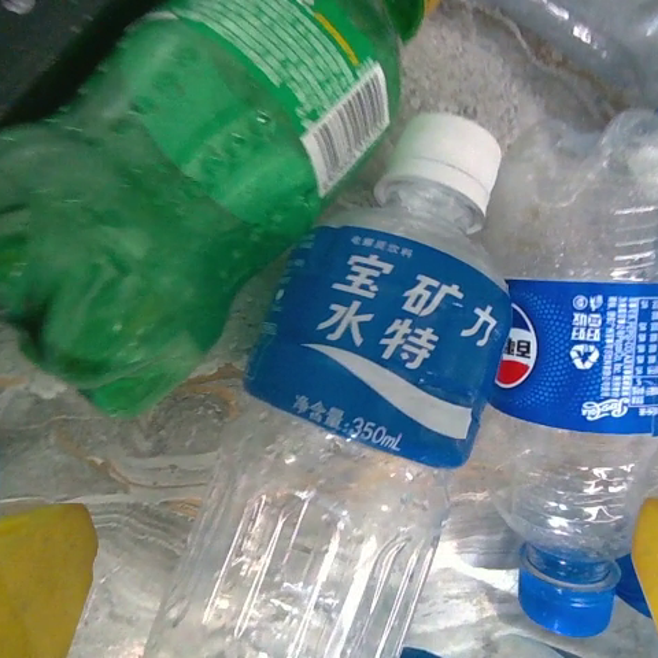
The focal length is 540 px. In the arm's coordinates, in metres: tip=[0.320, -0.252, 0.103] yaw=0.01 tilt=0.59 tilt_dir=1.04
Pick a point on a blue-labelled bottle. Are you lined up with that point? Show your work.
Blue-labelled bottle: at (306, 562)
Going straight down, the gripper lands at: (324, 497)
Offset right in the picture ≈ -0.003 m
Offset up in the picture ≈ -0.014 m
Picture right, in the arm's axes = (cos(yaw), sin(yaw)) = (cos(0.01), sin(0.01)) = (1.000, 0.010)
Picture up, in the arm's axes = (-sin(yaw), cos(yaw)) = (-0.010, 1.000)
Move = offset right * picture right + offset up * picture up = -0.003 * (1.000, 0.010) + (-0.014) * (-0.010, 1.000) = (-0.003, -0.014) m
Goal = tip + move = (0.320, -0.252) + (-0.003, -0.014) = (0.317, -0.266) m
Length of the move = sqrt((-0.003)^2 + (-0.014)^2) = 0.014 m
Lined up (within 0.02 m)? 0.014 < 0.02, so yes
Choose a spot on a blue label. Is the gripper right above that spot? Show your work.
Blue label: at (384, 335)
Going straight down, the gripper lands at: (324, 497)
Offset right in the picture ≈ 0.012 m
Offset up in the picture ≈ 0.035 m
Picture right, in the arm's axes = (cos(yaw), sin(yaw)) = (cos(0.01), sin(0.01)) = (1.000, 0.010)
Picture up, in the arm's axes = (-sin(yaw), cos(yaw)) = (-0.010, 1.000)
Move = offset right * picture right + offset up * picture up = 0.012 * (1.000, 0.010) + 0.035 * (-0.010, 1.000) = (0.012, 0.035) m
Goal = tip + move = (0.320, -0.252) + (0.012, 0.035) = (0.332, -0.217) m
Length of the move = sqrt(0.012^2 + 0.035^2) = 0.037 m
Lined up (within 0.02 m)? 0.037 >= 0.02, so no
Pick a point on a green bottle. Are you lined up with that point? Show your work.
Green bottle: at (107, 226)
Going straight down, the gripper lands at: (324, 497)
Offset right in the picture ≈ -0.042 m
Offset up in the picture ≈ 0.053 m
Picture right, in the arm's axes = (cos(yaw), sin(yaw)) = (cos(0.01), sin(0.01)) = (1.000, 0.010)
Picture up, in the arm's axes = (-sin(yaw), cos(yaw)) = (-0.010, 1.000)
Move = offset right * picture right + offset up * picture up = -0.042 * (1.000, 0.010) + 0.053 * (-0.010, 1.000) = (-0.043, 0.053) m
Goal = tip + move = (0.320, -0.252) + (-0.043, 0.053) = (0.277, -0.199) m
Length of the move = sqrt((-0.043)^2 + 0.053^2) = 0.068 m
Lined up (within 0.02 m)? 0.068 >= 0.02, so no
